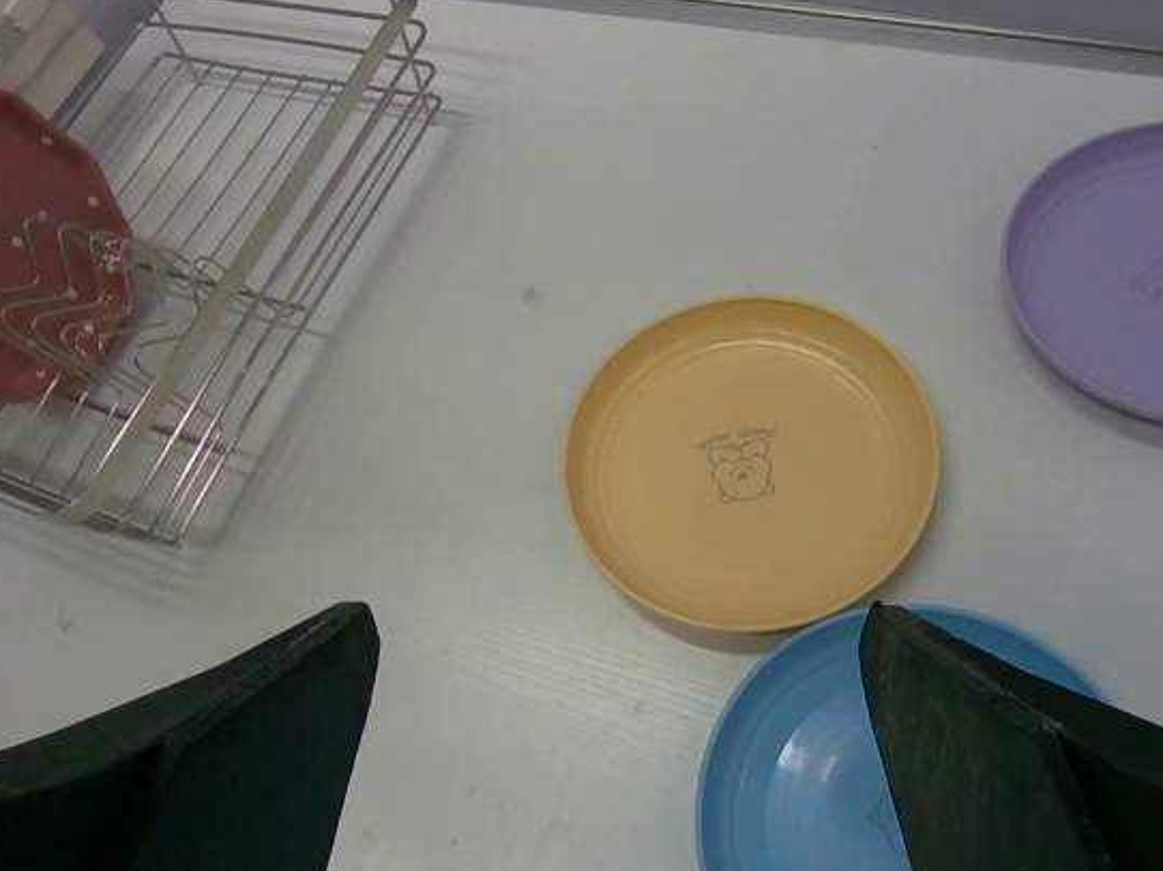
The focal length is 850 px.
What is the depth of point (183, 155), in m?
0.665
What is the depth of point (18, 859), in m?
0.063
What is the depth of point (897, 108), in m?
0.552
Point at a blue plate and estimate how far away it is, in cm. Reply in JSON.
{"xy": [825, 829], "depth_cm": 38.8}
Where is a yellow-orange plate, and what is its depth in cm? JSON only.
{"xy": [754, 464], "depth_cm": 46.6}
